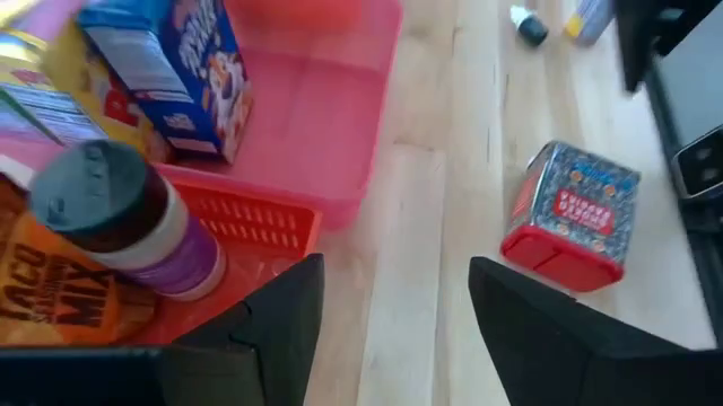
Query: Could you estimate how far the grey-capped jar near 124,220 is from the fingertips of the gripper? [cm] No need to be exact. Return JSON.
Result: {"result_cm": 11}
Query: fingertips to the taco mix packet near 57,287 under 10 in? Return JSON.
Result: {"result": true}
